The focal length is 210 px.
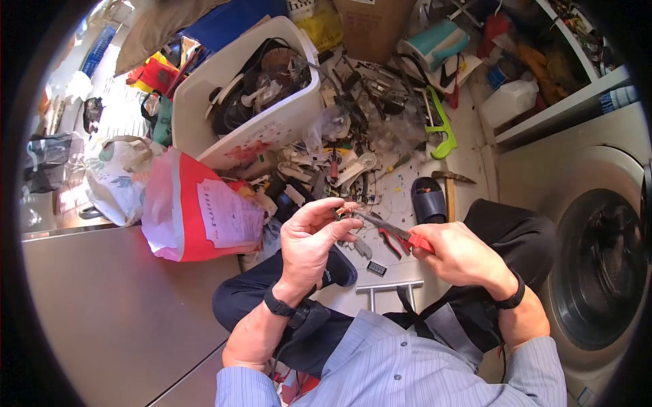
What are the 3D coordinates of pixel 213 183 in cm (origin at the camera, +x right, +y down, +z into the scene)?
(-35.2, -7.6, 50.4)

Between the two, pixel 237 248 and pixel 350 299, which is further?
pixel 350 299

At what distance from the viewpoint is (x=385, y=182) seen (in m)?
0.727

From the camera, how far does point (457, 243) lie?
234 mm

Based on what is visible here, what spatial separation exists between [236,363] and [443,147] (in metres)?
0.766

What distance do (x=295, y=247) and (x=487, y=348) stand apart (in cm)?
44.8

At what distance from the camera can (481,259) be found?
218 millimetres

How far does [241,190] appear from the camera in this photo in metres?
0.655

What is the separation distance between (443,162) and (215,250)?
2.548 ft

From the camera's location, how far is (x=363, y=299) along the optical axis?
76.6 centimetres

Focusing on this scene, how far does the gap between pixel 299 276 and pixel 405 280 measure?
23.49 inches

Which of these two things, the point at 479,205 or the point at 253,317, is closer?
the point at 253,317

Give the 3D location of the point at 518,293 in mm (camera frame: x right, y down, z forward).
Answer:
(256, 119, 198)

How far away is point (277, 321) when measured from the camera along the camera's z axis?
28.1 cm

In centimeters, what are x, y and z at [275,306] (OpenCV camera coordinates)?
(-9.3, 14.0, 27.2)

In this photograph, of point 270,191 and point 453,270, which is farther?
point 270,191

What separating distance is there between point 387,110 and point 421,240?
0.575 meters

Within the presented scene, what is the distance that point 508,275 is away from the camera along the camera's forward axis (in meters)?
0.206

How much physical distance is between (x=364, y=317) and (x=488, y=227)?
1.109 feet

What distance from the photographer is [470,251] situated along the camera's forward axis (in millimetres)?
226

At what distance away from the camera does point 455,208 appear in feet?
2.213

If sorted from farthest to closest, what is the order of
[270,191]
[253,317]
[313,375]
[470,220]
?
[270,191]
[470,220]
[313,375]
[253,317]

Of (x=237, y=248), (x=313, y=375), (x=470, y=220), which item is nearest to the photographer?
(x=313, y=375)
